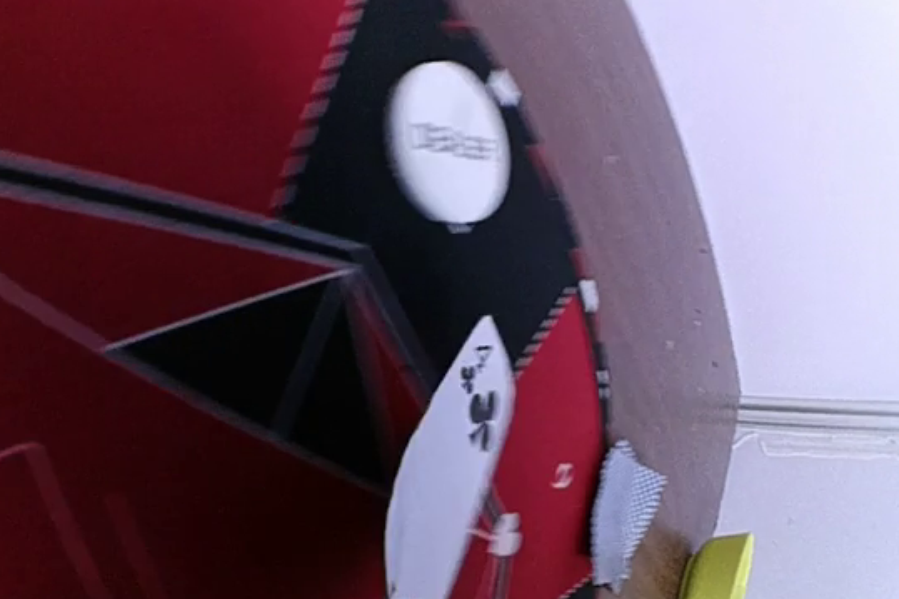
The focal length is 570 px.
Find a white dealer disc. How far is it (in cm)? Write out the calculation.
Position in the image: (447, 139)
Endpoints: (424, 63), (471, 222)
Apparent size = √((471 - 424)² + (222 - 63)²) = 166 px
Physical size ≈ 4.8 cm
Distance = focal length · physical size / apparent size = 570 · 4.8 / 166 = 16.5 cm
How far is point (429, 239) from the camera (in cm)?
15.2
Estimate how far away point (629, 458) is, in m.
0.255
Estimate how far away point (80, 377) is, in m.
0.087
